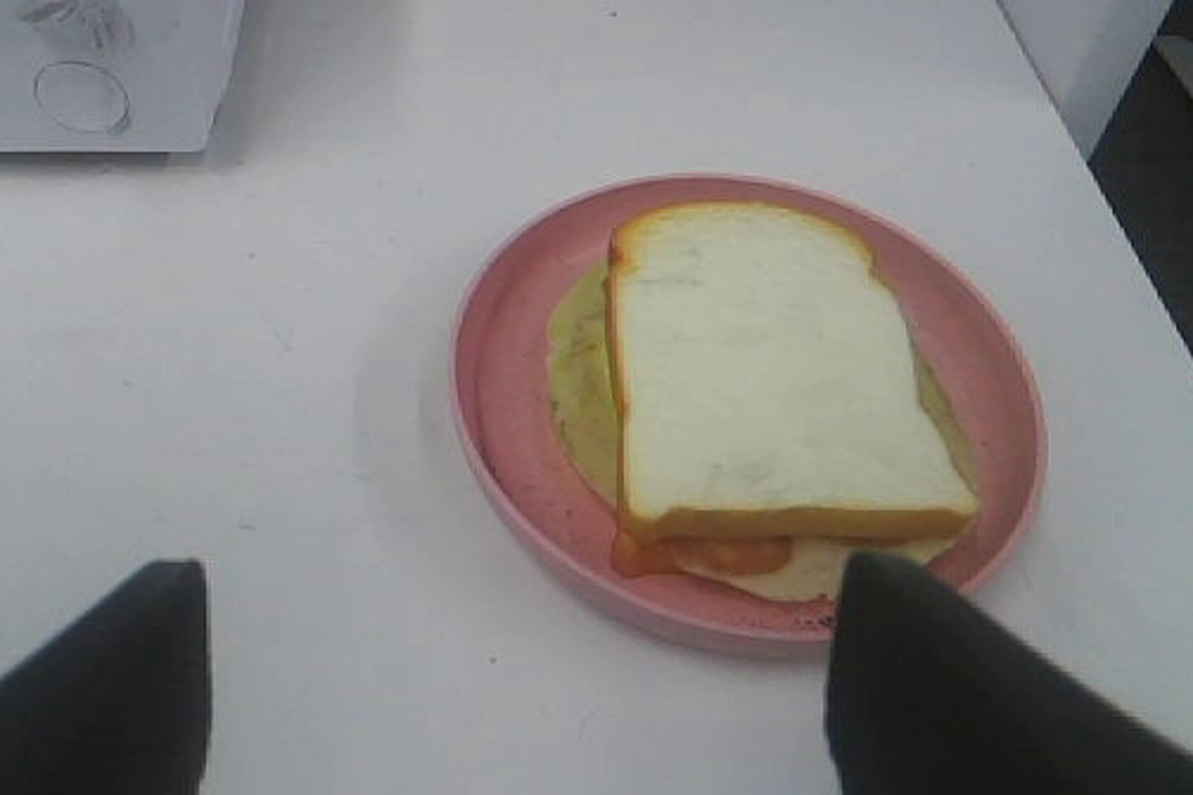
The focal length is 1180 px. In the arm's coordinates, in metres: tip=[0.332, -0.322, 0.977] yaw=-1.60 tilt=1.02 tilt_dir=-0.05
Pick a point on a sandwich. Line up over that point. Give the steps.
Sandwich: pixel (774, 399)
Where the gripper would land: below the image
Gap right in the image ~ 0.097 m
Gap up in the image ~ 0.172 m
Image right, in the arm's axes = (cos(yaw), sin(yaw)) = (cos(-1.60), sin(-1.60)) = (-0.029, -1.000)
Image up, in the arm's axes = (-sin(yaw), cos(yaw)) = (1.000, -0.029)
Move = gap right * image right + gap up * image up = 0.097 * (-0.029, -1.000) + 0.172 * (1.000, -0.029) = (0.169, -0.102) m
Target = tip + move = (0.332, -0.322) + (0.169, -0.102) = (0.501, -0.424) m
Distance to move = sqrt(0.169**2 + (-0.102)**2) = 0.197 m
Lined up already (within 0.02 m)? 0.197 >= 0.02, so no
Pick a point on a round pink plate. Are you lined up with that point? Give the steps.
Round pink plate: pixel (504, 380)
Where the gripper would land: below the image
Gap right in the image ~ 0.010 m
Gap up in the image ~ 0.209 m
Image right, in the arm's axes = (cos(yaw), sin(yaw)) = (cos(-1.60), sin(-1.60)) = (-0.029, -1.000)
Image up, in the arm's axes = (-sin(yaw), cos(yaw)) = (1.000, -0.029)
Move = gap right * image right + gap up * image up = 0.010 * (-0.029, -1.000) + 0.209 * (1.000, -0.029) = (0.209, -0.016) m
Target = tip + move = (0.332, -0.322) + (0.209, -0.016) = (0.541, -0.338) m
Distance to move = sqrt(0.209**2 + (-0.016)**2) = 0.210 m
Lined up (within 0.02 m)? 0.210 >= 0.02, so no
